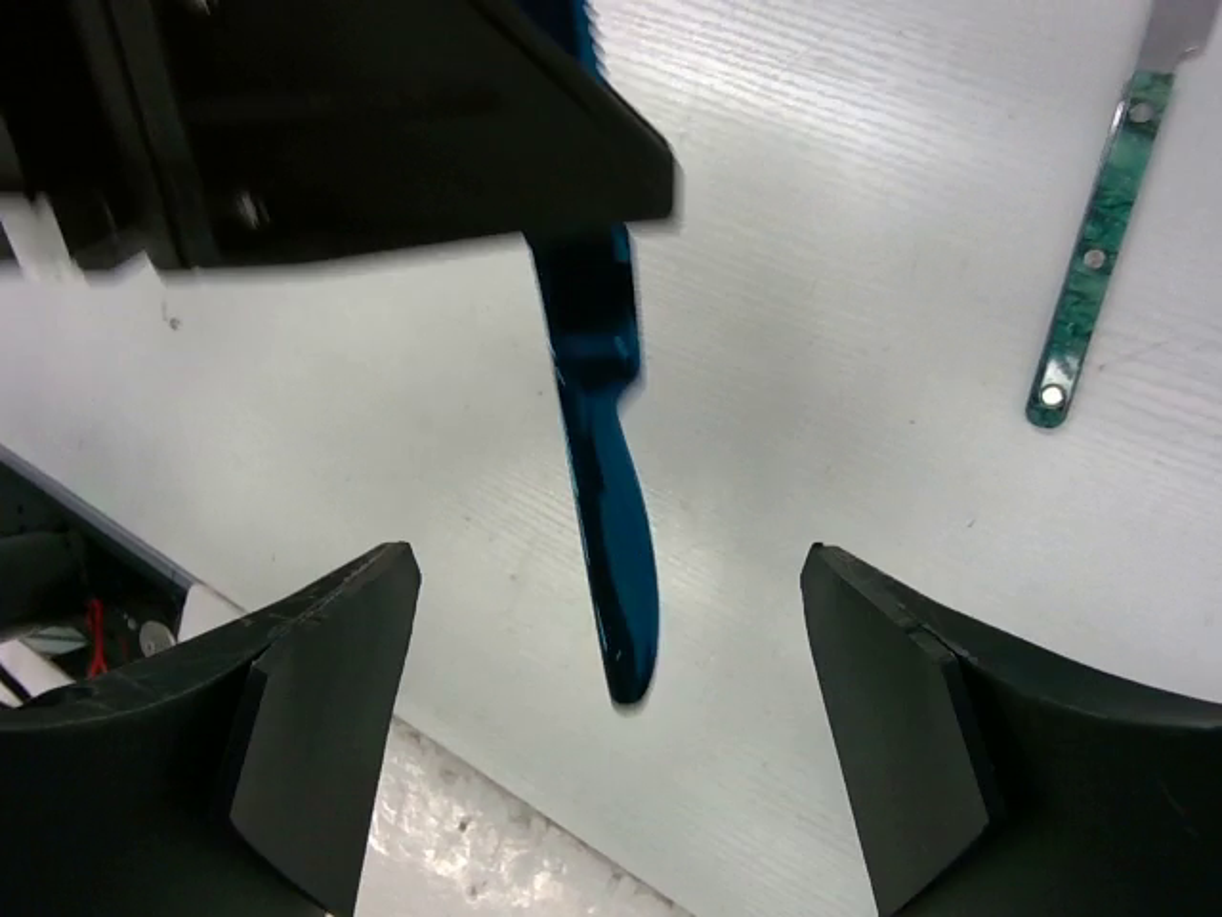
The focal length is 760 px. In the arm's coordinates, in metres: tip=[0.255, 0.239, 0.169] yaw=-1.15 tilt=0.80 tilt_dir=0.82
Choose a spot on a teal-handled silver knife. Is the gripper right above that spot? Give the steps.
Teal-handled silver knife: pixel (1066, 339)
Going straight down, the gripper lands at: (768, 455)
Gap right in the picture ≈ 0.100 m
Gap up in the picture ≈ 0.044 m
Picture right, in the arm's axes = (cos(yaw), sin(yaw)) = (cos(-1.15), sin(-1.15)) = (0.408, -0.913)
Picture up, in the arm's axes = (-sin(yaw), cos(yaw)) = (0.913, 0.408)
Move = gap right × picture right + gap up × picture up = 0.100 × (0.408, -0.913) + 0.044 × (0.913, 0.408) = (0.081, -0.073) m
New position = tip + move = (0.255, 0.239) + (0.081, -0.073) = (0.336, 0.166) m
Distance to move = √(0.081² + (-0.073)²) = 0.109 m
Lined up (within 0.02 m)? 0.109 ≥ 0.02, so no
